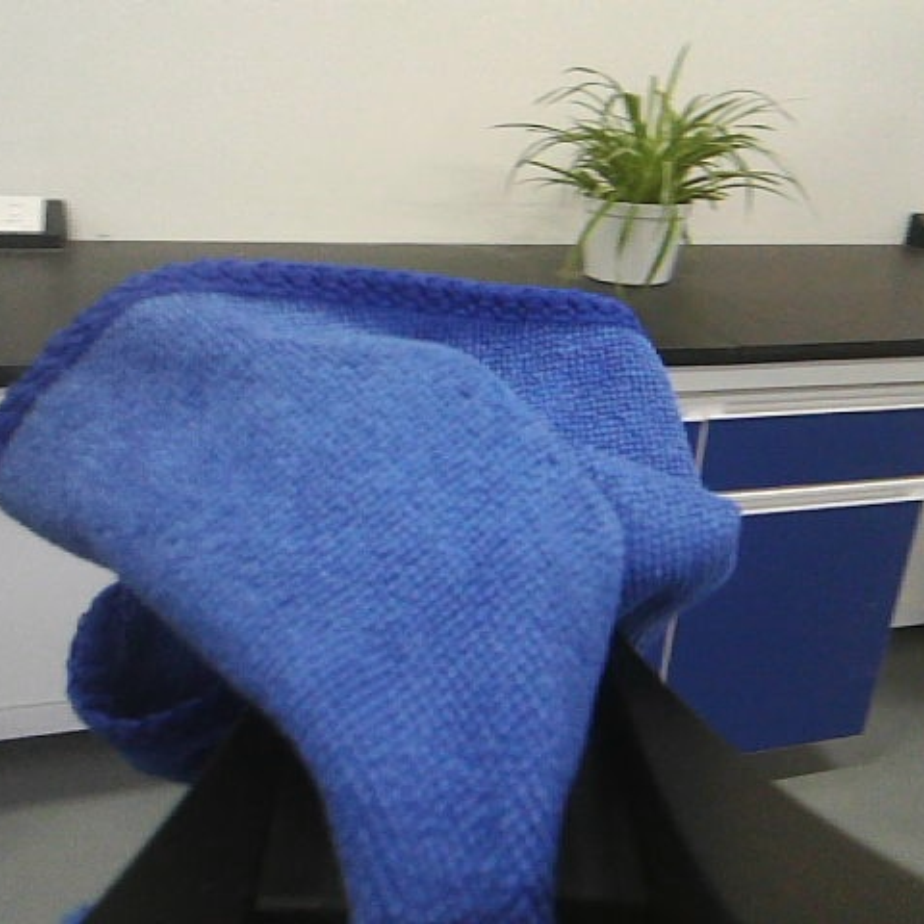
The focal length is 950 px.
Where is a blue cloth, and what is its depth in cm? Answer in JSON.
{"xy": [351, 576], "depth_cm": 9.2}
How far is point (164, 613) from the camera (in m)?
0.098
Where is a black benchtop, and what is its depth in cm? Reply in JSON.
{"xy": [834, 299], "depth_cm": 152.8}
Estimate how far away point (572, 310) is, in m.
0.126
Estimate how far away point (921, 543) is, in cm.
201.1
